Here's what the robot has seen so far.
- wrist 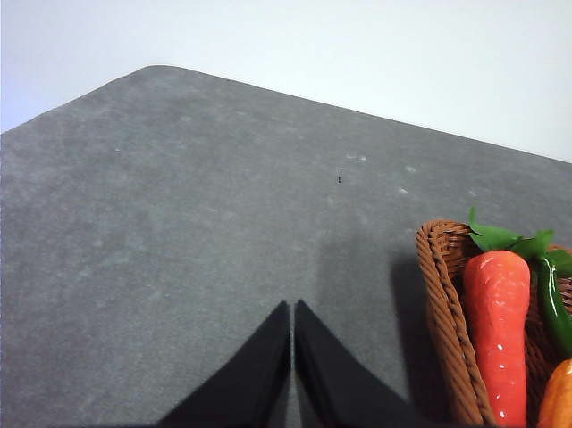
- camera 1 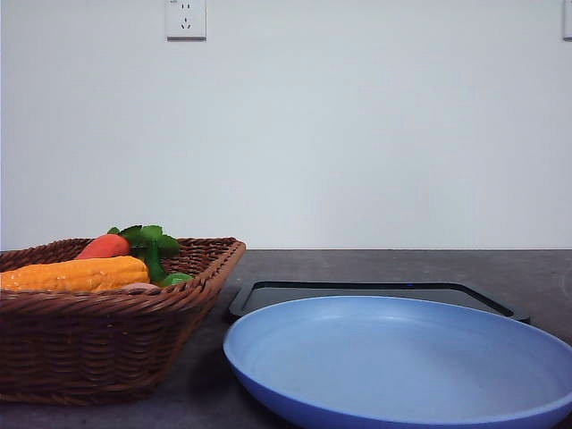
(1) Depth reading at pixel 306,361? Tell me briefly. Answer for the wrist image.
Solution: Close to 3.6 in.
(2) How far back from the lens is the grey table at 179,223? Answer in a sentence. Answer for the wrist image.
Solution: It's 13.9 in away.
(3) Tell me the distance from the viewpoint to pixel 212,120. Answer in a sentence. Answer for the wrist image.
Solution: It's about 22.1 in away.
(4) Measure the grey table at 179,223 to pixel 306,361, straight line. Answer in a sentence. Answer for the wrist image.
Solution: I get 11.1 in.
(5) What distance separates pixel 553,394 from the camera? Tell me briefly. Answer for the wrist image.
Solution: Looks like 8.8 in.
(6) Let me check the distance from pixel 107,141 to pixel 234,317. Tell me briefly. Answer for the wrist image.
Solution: About 11.2 in.
